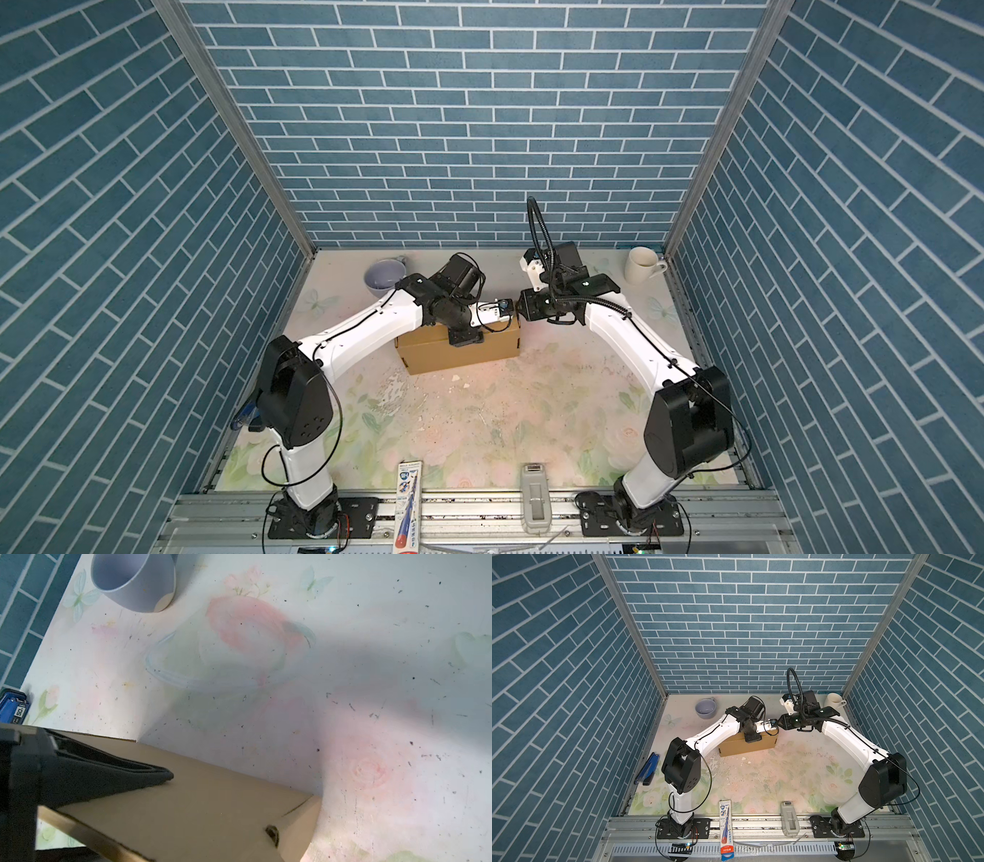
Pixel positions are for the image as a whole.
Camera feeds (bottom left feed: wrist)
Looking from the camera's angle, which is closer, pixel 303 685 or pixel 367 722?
pixel 367 722

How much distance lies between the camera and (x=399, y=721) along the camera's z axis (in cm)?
25.6

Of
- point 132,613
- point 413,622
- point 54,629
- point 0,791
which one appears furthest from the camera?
point 54,629

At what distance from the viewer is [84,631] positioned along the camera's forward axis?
517mm

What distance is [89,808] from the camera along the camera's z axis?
0.108m

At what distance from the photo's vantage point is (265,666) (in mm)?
340

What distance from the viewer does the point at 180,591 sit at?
0.441 meters

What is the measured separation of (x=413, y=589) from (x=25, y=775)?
37.8 centimetres

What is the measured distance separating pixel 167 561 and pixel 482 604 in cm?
40.9

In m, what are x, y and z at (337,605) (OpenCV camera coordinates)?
(0.120, -0.122, 0.325)

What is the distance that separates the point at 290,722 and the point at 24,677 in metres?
0.652

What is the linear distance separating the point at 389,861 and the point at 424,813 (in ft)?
0.187

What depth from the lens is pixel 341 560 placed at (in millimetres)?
342

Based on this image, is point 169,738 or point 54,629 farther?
point 54,629

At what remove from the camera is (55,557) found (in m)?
0.605

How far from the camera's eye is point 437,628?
27.1 centimetres

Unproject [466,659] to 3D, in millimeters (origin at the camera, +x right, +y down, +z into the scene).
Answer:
(233, -47, 251)
